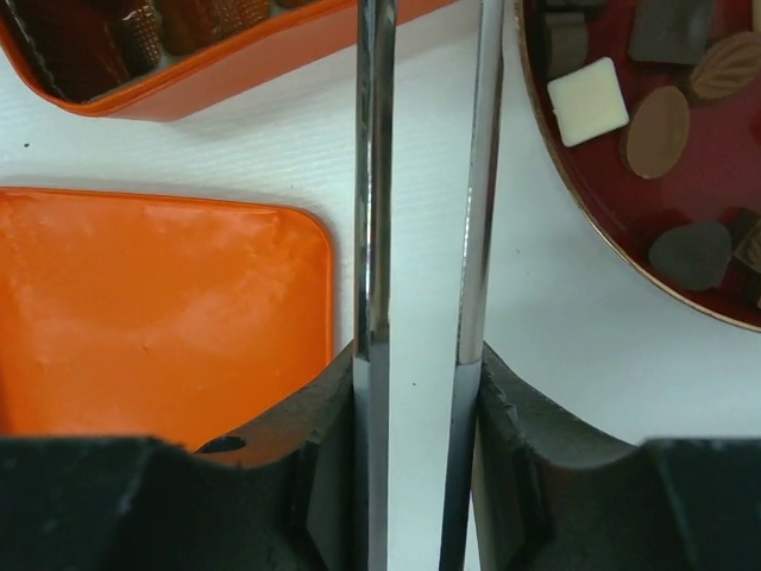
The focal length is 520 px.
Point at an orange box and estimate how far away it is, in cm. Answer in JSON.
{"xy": [314, 30], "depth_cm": 18.3}
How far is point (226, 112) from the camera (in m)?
0.232
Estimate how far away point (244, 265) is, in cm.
24.9
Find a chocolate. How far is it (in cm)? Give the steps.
Position in the image: (653, 142)
Opposite edges: (637, 175), (678, 89)
Size in the image = sqrt((678 - 637)^2 + (175 - 89)^2) = 95 px
Real size ≈ 3.7 cm
Distance = focal length * real size / size in the image = 520 * 3.7 / 95 = 20.3 cm
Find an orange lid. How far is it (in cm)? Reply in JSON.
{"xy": [142, 302], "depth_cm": 25.5}
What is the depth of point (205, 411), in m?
0.271
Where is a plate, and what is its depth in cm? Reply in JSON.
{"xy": [741, 169], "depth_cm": 22.5}
